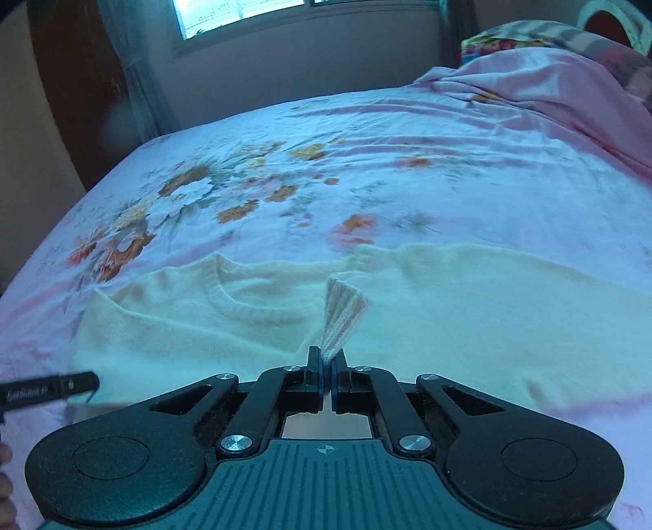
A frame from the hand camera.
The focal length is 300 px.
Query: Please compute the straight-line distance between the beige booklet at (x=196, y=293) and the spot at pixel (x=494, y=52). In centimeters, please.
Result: Can't see any beige booklet
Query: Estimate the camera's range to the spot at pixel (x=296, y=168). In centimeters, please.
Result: About 46.7 centimetres
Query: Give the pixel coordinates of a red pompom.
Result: Not in view
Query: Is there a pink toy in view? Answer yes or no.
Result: No
